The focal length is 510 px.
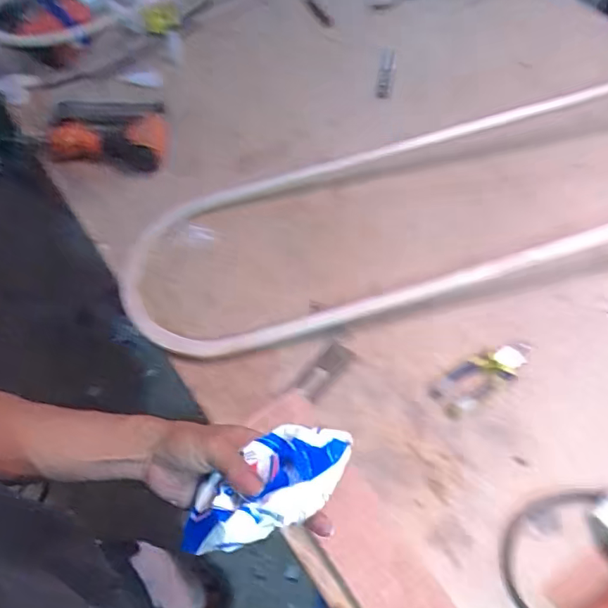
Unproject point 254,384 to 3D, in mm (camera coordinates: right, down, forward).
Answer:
(-69, 112, 708)

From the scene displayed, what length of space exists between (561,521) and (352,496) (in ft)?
0.819

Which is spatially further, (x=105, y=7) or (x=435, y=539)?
(x=105, y=7)

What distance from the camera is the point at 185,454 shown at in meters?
0.454

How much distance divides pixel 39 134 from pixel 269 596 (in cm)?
115.3

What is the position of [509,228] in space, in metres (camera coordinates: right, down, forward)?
(0.336, -0.124, 0.834)

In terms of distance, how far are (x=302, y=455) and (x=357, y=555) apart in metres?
0.224

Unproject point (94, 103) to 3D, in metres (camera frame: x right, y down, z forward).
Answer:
(-0.384, -0.369, 0.937)

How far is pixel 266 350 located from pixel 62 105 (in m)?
0.613

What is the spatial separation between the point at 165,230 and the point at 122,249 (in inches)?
2.99

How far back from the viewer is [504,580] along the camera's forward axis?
0.582 metres

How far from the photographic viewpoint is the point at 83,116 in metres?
0.929

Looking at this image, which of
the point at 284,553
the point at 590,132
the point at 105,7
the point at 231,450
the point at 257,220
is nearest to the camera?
the point at 231,450

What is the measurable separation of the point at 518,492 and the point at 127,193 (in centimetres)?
75.9

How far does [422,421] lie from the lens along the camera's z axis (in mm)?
687

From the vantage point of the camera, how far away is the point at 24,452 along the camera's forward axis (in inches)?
17.51

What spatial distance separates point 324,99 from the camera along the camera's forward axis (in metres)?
1.203

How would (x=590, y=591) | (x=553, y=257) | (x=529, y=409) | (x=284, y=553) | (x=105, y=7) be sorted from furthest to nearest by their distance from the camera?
(x=284, y=553), (x=105, y=7), (x=553, y=257), (x=529, y=409), (x=590, y=591)

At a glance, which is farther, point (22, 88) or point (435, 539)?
point (22, 88)

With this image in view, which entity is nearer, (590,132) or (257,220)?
(257,220)

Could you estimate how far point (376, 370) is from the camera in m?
0.722

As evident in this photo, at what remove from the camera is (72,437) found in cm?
46.0

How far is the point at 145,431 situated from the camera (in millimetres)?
474
